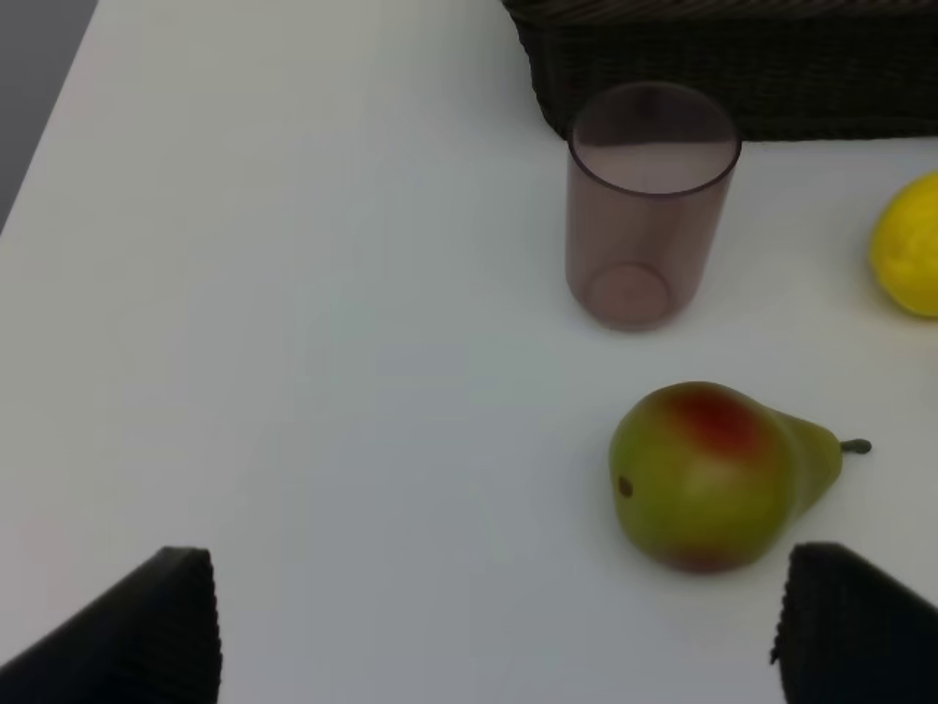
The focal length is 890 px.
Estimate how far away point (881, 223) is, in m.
0.36
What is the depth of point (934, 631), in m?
0.09
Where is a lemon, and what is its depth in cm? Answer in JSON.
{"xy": [903, 248], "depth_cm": 34.9}
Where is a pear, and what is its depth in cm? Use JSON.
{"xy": [714, 470], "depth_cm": 27.6}
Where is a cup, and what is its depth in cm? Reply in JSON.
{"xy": [655, 147], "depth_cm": 34.4}
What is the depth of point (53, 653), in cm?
8.9
